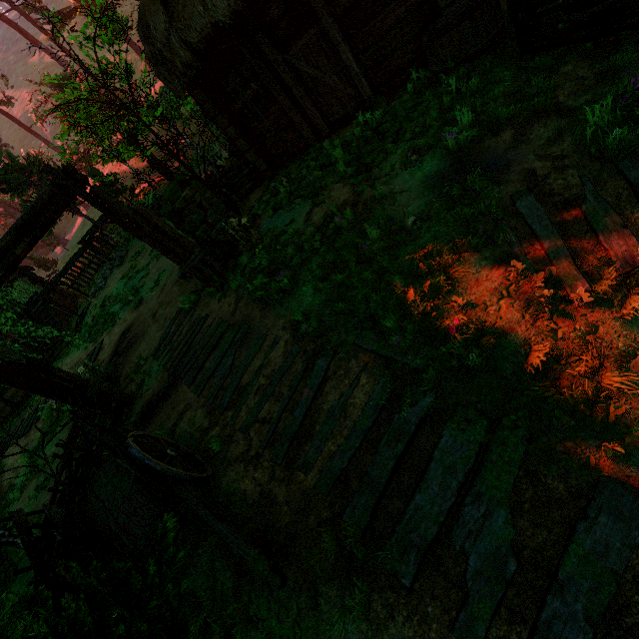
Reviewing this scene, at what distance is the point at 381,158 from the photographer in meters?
5.81

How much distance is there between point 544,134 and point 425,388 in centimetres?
336

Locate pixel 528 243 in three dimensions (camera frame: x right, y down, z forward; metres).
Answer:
(2.09, -0.76, 3.19)

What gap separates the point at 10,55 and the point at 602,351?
376 feet

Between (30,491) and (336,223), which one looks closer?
(336,223)

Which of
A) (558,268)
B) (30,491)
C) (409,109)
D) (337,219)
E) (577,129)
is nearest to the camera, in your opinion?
(558,268)

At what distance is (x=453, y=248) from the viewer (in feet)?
12.3

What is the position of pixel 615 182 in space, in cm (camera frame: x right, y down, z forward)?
(272, -126, 293)

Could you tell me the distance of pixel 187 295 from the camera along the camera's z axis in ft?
29.8

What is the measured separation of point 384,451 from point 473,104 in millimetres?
5140

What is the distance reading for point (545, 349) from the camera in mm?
2596

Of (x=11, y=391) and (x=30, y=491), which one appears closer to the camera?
(x=30, y=491)

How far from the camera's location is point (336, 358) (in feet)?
13.5

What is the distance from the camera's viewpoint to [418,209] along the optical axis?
4.52m

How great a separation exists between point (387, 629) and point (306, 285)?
13.6 ft

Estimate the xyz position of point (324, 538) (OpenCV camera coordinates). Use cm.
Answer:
(5, 200, 291)

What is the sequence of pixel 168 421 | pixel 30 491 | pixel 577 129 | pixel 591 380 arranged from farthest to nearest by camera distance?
pixel 30 491 → pixel 168 421 → pixel 577 129 → pixel 591 380

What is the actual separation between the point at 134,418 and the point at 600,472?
24.9 ft

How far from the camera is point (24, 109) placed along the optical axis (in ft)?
202

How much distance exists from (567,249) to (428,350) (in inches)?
60.0

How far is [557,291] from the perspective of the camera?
2771 millimetres

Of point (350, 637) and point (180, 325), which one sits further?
point (180, 325)

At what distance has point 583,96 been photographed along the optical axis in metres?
3.71
